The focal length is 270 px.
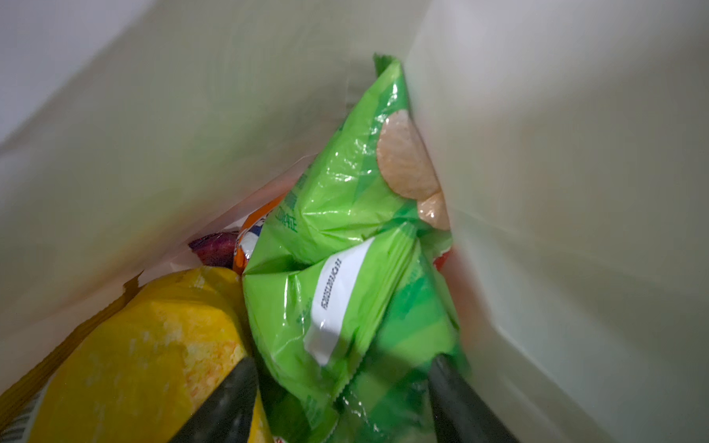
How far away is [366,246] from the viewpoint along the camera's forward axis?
0.394ft

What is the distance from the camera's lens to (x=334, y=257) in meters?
0.126

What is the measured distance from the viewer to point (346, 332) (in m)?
0.121

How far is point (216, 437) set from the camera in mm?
65

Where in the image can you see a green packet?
(334, 182)

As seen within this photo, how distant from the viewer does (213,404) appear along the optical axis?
7.0cm
